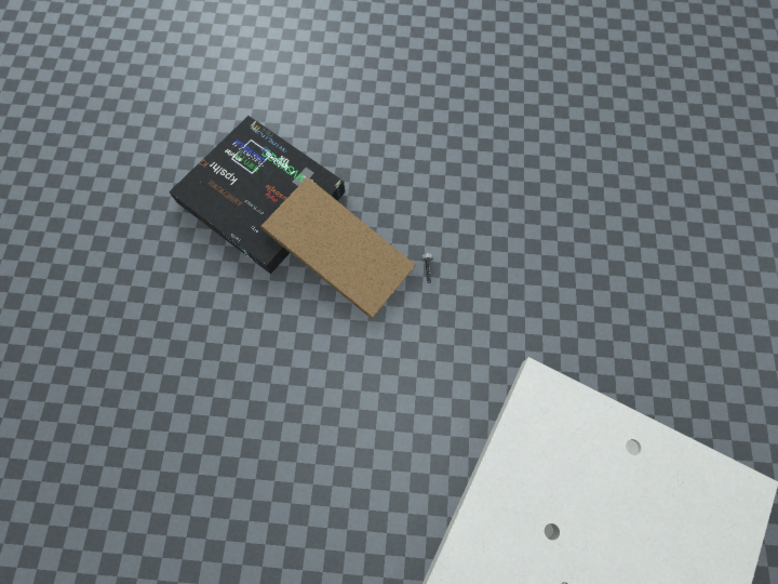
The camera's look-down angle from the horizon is 70 deg.
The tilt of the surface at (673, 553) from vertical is 90 deg.
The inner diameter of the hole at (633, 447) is 0.9 centimetres.
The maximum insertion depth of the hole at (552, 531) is 1.2 centimetres.
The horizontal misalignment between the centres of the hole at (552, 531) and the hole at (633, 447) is 6.6 centimetres.
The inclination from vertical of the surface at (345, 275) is 78 deg.
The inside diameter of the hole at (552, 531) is 0.8 centimetres.
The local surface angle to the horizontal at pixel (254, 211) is 0 deg.
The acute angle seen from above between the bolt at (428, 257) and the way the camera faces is 3 deg.
